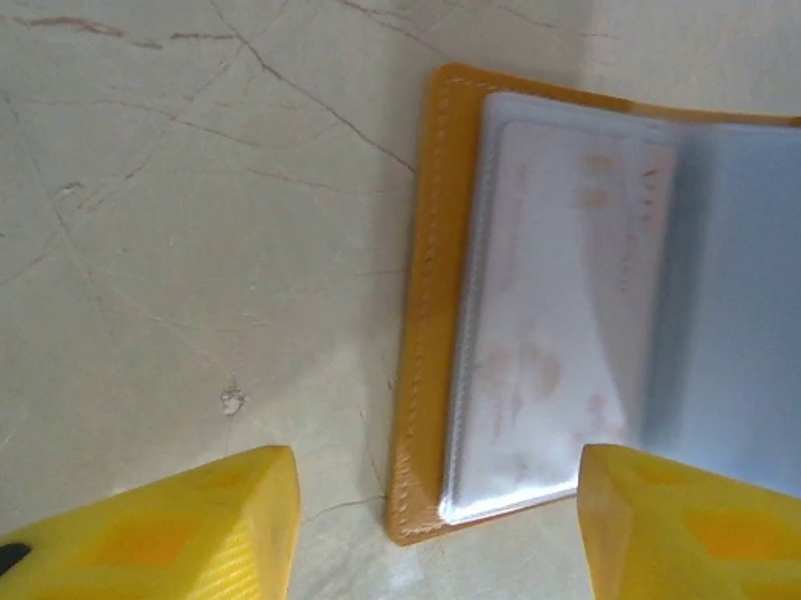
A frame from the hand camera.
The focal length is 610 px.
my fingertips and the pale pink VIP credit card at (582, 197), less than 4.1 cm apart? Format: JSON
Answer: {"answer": false}
